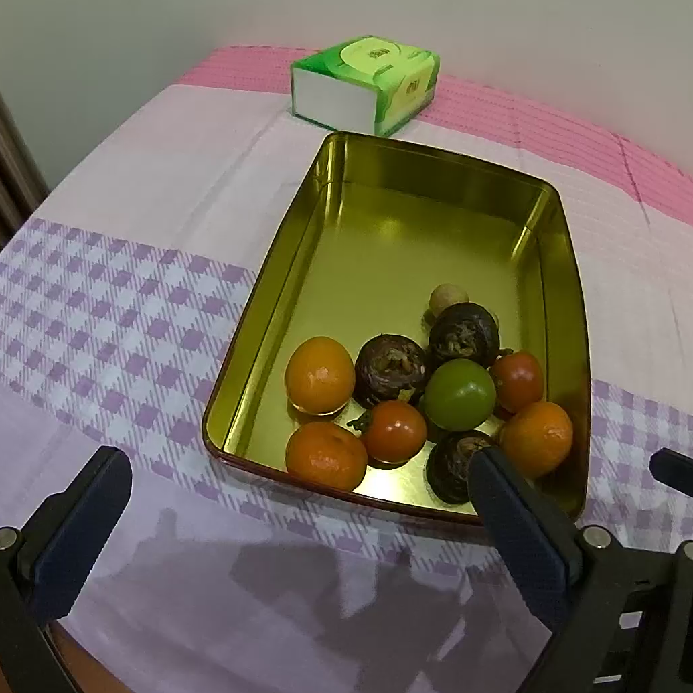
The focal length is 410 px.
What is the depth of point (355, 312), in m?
0.251
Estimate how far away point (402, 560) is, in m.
0.178
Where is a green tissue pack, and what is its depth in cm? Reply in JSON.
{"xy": [366, 82], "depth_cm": 29.9}
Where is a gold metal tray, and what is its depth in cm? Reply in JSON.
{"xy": [390, 225], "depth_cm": 28.7}
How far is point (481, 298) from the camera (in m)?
0.254
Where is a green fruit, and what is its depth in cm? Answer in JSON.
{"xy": [458, 394], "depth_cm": 18.5}
